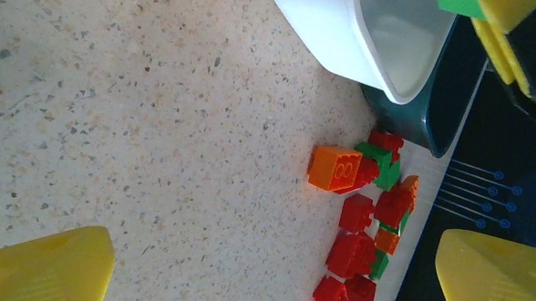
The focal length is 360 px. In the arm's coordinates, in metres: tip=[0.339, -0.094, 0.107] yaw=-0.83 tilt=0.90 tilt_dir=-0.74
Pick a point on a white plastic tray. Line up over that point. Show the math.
White plastic tray: at (361, 34)
Spot straight below the gripper: (97, 140)
Offset right in the picture: about 0.099 m
Offset up in the picture: about 0.038 m
Picture right, in the arm's axes = (cos(yaw), sin(yaw)) = (cos(-0.83), sin(-0.83)) = (0.675, -0.738)
Picture up, in the arm's axes = (-sin(yaw), cos(yaw)) = (0.738, 0.675)
Move = offset right * picture right + offset up * picture up = 0.099 * (0.675, -0.738) + 0.038 * (0.738, 0.675) = (0.095, -0.047) m
Goal = tip + move = (0.339, -0.094) + (0.095, -0.047) = (0.434, -0.141) m
Distance to move = sqrt(0.095^2 + (-0.047)^2) = 0.106 m
Lined up before the move (within 0.02 m)? 0.106 >= 0.02, so no
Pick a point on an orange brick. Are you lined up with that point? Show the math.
Orange brick: at (335, 165)
Spot straight below the gripper: (97, 140)
Offset right in the picture: about 0.161 m
Offset up in the picture: about -0.077 m
Picture right, in the arm's axes = (cos(yaw), sin(yaw)) = (cos(-0.83), sin(-0.83)) = (0.675, -0.738)
Picture up, in the arm's axes = (-sin(yaw), cos(yaw)) = (0.738, 0.675)
Move = offset right * picture right + offset up * picture up = 0.161 * (0.675, -0.738) + (-0.077) * (0.738, 0.675) = (0.052, -0.171) m
Goal = tip + move = (0.339, -0.094) + (0.052, -0.171) = (0.391, -0.265) m
Distance to move = sqrt(0.052^2 + (-0.171)^2) = 0.179 m
Lined up (within 0.02 m)? 0.179 >= 0.02, so no
